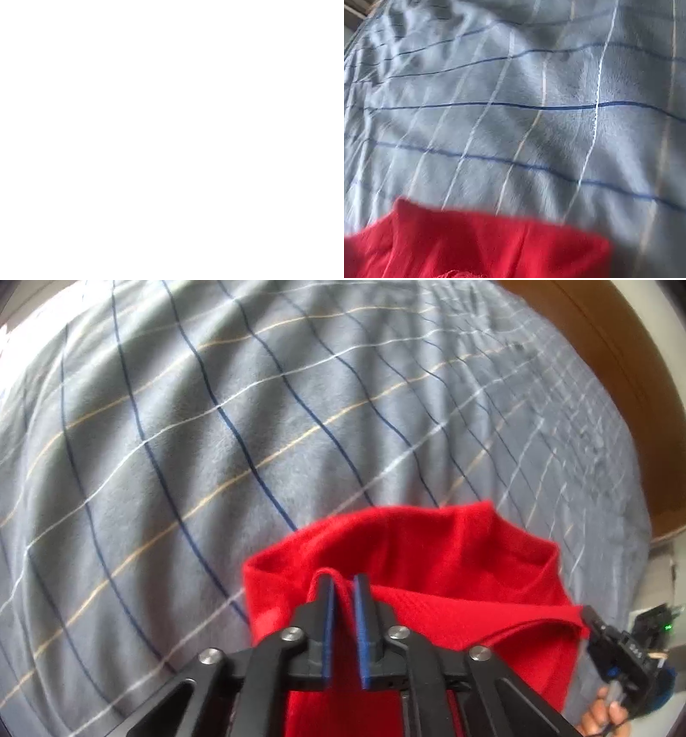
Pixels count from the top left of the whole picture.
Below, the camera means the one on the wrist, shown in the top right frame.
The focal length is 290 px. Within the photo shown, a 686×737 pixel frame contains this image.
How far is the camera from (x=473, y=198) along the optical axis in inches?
7.50

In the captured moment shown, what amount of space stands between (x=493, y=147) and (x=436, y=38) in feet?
0.74

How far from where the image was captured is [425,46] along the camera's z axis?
36.8 cm

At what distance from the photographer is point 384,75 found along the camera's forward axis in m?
0.40

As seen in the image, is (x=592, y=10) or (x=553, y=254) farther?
(x=592, y=10)

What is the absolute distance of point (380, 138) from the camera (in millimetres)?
307

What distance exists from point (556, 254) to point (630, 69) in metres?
0.12

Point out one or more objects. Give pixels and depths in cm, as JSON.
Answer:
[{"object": "red garment", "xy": [489, 252], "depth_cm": 15.7}, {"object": "bed", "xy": [632, 80], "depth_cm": 17.1}]

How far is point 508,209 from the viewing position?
0.17 meters

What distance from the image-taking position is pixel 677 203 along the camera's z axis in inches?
4.83

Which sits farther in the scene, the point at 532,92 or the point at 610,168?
the point at 532,92

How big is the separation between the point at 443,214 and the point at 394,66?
293mm

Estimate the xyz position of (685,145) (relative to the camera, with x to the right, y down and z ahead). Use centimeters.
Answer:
(9.0, -0.3, 13.5)

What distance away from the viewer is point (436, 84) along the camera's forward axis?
29.8 cm

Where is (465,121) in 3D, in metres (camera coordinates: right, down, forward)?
(-0.039, -0.014, 0.238)

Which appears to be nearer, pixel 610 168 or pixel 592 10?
pixel 610 168

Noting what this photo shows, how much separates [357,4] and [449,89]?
1.73 meters

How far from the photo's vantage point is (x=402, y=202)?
7.48 inches
